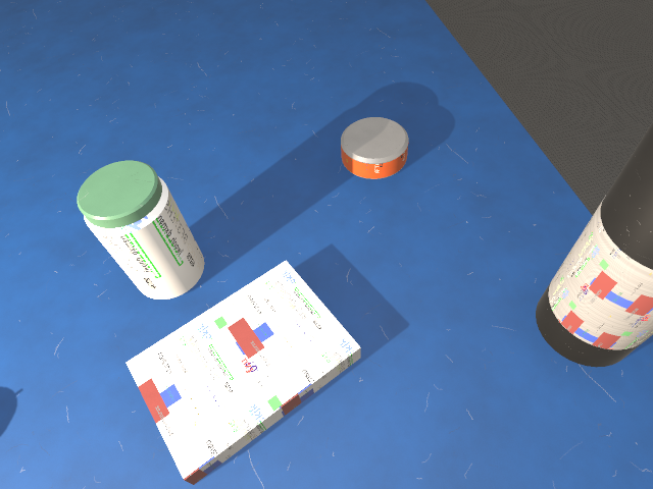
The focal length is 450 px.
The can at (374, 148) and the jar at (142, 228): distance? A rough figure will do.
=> ~29 cm.
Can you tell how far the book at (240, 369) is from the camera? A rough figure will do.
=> ~41 cm.
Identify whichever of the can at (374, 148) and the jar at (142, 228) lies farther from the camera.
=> The can.
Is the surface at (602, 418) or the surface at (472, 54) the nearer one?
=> The surface at (602, 418).
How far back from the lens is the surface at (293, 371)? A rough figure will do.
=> ~41 cm.
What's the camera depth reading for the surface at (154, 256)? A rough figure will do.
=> ~43 cm.
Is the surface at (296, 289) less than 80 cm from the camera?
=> Yes.
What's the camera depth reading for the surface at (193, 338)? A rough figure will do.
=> ~43 cm.
